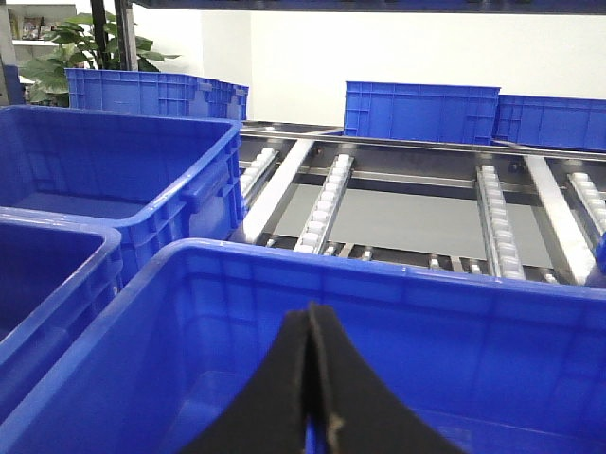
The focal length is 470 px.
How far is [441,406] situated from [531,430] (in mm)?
82

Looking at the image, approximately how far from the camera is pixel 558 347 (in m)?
0.38

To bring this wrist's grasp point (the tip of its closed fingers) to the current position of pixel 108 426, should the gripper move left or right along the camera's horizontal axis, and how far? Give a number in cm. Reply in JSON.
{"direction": "left", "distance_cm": 14.3}

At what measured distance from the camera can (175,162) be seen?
0.78 meters

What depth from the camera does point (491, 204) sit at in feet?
2.79

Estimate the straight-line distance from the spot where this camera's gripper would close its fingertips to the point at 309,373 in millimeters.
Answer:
25

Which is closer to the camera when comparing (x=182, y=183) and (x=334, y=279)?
(x=334, y=279)

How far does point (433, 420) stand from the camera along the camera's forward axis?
0.44m

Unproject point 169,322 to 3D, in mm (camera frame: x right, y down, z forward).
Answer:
(-117, 96, 423)

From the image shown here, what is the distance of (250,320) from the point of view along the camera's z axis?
0.45m

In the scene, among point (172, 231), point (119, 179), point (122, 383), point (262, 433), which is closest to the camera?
point (262, 433)

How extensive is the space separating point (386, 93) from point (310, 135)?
408 mm

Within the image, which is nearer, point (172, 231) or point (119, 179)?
point (172, 231)

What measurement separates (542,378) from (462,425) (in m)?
0.09

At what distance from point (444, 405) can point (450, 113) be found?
1082 mm

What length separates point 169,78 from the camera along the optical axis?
59.33 inches

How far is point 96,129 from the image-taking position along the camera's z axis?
78.1 cm

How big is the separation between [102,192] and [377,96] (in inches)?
33.87

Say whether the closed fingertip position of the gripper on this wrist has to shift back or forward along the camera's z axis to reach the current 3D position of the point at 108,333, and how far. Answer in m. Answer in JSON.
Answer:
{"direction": "forward", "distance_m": 0.219}

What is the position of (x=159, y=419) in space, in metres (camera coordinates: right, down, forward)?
(-0.126, 0.183, 0.423)

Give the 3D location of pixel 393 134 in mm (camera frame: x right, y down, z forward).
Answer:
(281, -245, 1402)

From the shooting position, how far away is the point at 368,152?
1.05 metres

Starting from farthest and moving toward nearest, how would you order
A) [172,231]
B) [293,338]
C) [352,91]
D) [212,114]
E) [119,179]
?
[212,114] → [352,91] → [119,179] → [172,231] → [293,338]

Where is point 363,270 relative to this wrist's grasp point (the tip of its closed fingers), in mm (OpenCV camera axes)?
(50, 13, 275)

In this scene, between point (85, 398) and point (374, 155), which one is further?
point (374, 155)

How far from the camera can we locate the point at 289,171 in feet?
3.06

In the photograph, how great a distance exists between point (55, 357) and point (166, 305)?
0.09m
